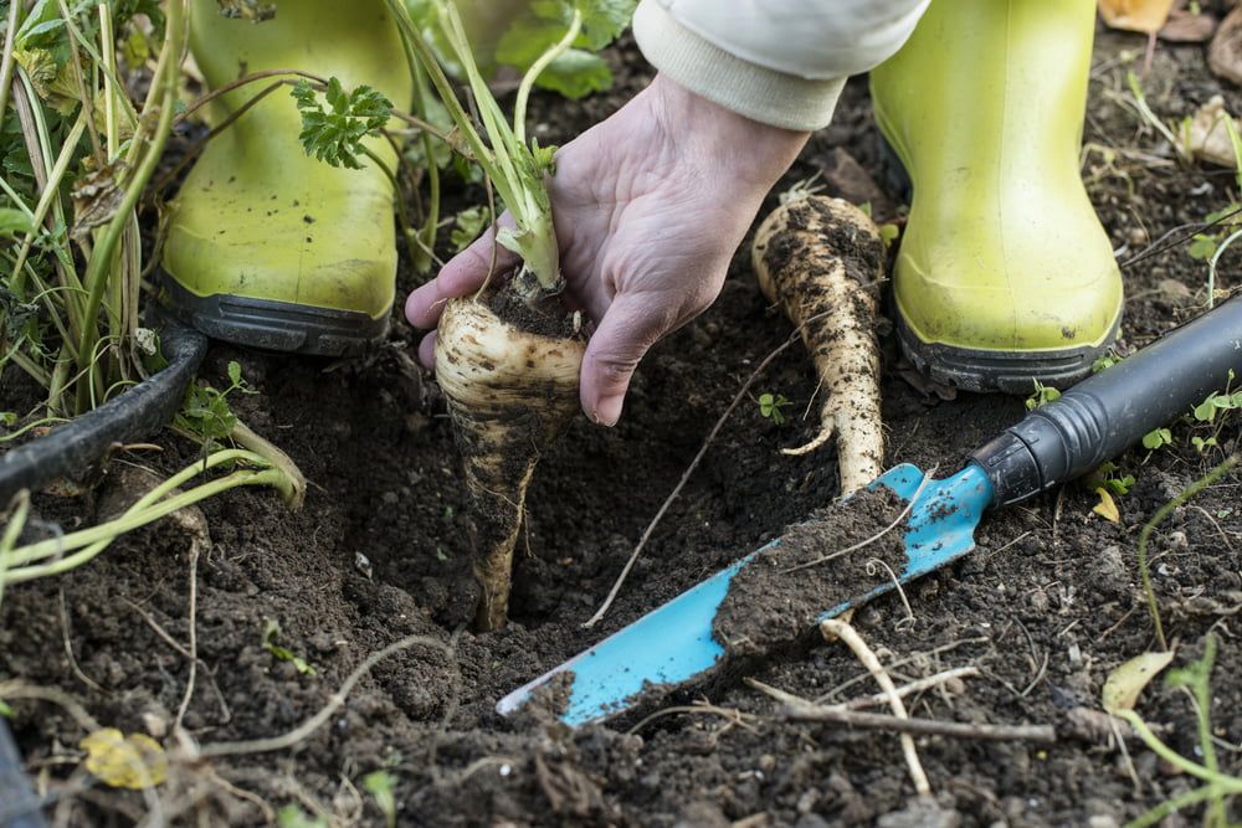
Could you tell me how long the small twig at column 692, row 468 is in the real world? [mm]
about 193 mm
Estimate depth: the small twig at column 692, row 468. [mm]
about 938 mm
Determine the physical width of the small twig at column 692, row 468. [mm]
about 3 mm
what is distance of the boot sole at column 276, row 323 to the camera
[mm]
about 900 mm
